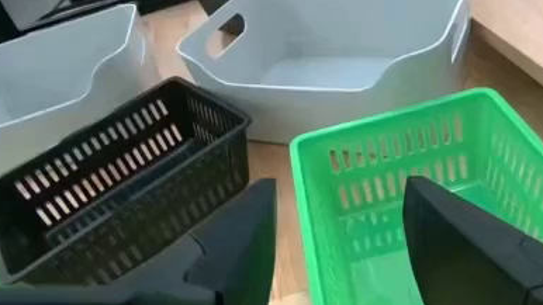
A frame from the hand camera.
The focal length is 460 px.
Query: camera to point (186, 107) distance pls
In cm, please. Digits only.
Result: 34.9
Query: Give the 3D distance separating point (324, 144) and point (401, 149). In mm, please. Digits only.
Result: 45
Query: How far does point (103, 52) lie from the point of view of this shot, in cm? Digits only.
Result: 49.8
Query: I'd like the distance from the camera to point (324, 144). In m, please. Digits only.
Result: 0.249
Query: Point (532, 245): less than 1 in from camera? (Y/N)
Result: N
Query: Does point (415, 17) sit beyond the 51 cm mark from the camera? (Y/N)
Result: N
